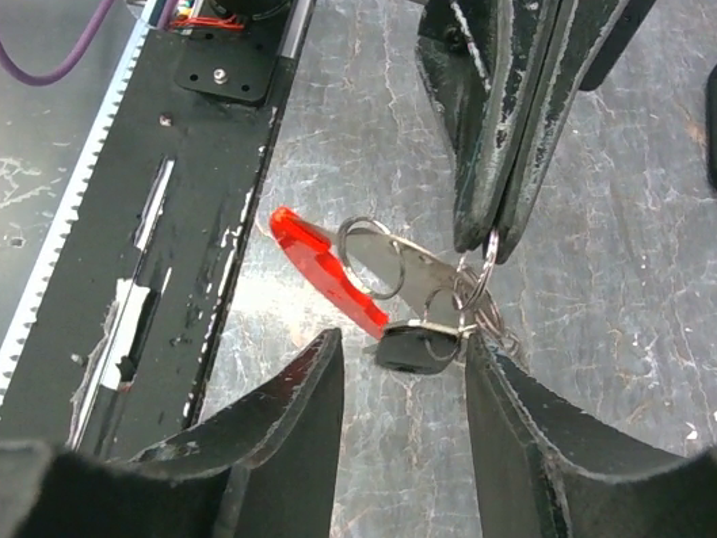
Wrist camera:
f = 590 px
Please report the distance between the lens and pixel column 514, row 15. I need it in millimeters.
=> 120 mm
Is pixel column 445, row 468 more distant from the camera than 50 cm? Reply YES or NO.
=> NO
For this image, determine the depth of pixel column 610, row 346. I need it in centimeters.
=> 40.2 cm
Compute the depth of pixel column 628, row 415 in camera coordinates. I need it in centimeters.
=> 38.7 cm
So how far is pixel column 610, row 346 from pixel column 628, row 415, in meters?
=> 0.049 m
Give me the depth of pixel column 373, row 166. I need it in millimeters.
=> 447 mm
